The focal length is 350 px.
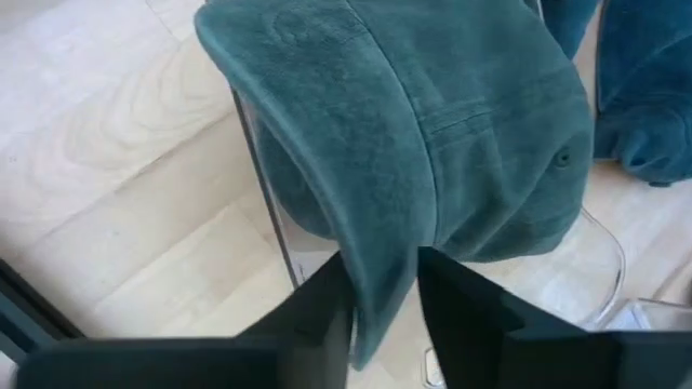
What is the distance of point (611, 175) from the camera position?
0.327 metres

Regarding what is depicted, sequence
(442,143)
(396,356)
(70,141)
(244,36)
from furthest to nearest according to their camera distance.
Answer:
(396,356) → (70,141) → (442,143) → (244,36)

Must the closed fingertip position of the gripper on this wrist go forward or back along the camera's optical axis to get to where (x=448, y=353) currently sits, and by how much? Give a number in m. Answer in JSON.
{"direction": "back", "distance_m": 0.029}

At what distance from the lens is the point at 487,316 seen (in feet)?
0.206

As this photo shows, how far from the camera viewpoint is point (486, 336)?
0.203 ft

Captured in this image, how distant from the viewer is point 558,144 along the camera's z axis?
13.6 centimetres

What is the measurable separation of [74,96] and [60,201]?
0.195ft

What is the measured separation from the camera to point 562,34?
0.806 feet

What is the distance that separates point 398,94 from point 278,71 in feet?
0.119

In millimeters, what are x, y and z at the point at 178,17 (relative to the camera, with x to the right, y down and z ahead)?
(-102, -108, 207)

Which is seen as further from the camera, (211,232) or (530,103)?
(211,232)

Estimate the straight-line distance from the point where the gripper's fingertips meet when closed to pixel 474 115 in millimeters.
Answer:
61

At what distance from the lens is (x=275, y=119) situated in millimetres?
89

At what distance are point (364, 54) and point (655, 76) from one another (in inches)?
12.23

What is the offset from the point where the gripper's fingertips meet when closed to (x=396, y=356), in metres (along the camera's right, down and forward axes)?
(0.026, 0.101, 0.156)

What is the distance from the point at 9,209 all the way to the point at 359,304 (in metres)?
0.210

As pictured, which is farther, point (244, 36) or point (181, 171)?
point (181, 171)

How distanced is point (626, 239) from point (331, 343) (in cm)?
38.8

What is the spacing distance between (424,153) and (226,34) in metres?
0.065

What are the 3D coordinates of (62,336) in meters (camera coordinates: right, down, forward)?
(-0.159, 0.077, 0.192)

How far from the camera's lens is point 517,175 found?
0.134 meters

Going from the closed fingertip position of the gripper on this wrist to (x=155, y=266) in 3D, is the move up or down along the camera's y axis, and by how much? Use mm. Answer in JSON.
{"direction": "down", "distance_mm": 22}

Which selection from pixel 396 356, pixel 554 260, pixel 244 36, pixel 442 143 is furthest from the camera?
pixel 554 260

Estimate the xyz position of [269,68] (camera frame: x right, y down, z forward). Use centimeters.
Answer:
(-2.1, -3.4, 9.2)

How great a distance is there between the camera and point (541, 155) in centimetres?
13.5

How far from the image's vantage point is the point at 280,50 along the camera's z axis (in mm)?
95

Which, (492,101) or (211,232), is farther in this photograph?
(211,232)
